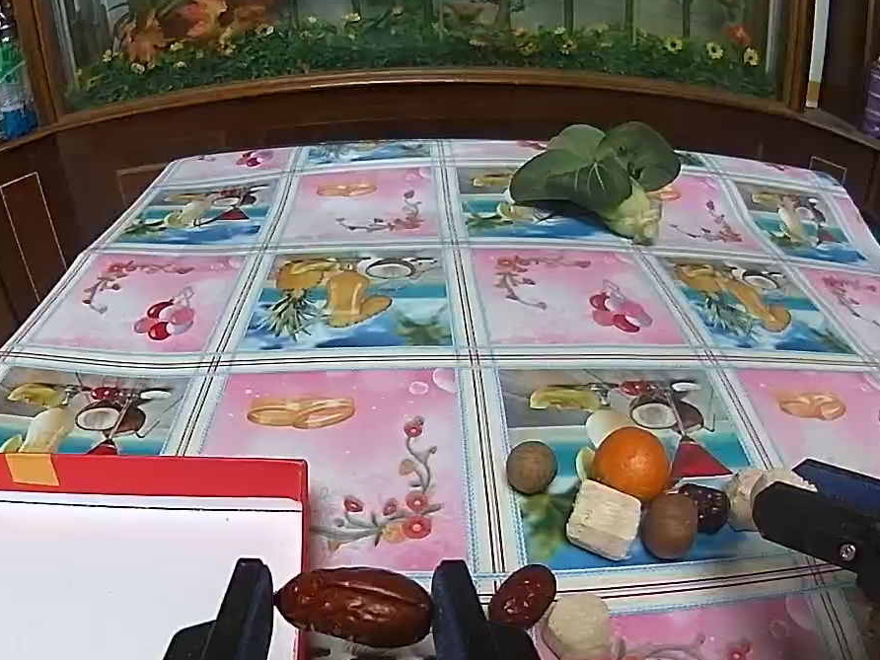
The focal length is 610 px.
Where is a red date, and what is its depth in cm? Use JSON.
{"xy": [354, 609], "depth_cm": 11.4}
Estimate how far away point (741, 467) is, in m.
0.251
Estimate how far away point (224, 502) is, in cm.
24.7
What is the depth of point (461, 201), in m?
0.497
